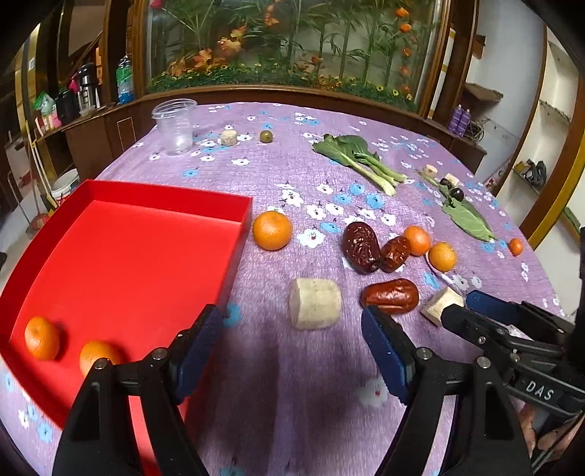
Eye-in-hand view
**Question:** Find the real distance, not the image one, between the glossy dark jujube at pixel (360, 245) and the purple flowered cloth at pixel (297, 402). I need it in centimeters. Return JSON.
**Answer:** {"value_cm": 13}

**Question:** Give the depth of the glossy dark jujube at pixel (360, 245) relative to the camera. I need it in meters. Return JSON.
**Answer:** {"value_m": 0.19}

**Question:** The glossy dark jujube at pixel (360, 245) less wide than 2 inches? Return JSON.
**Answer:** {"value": true}

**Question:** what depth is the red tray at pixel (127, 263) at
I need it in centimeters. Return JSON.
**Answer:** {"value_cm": 16}

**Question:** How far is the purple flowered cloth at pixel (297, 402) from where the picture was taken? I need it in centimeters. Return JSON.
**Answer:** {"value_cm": 12}

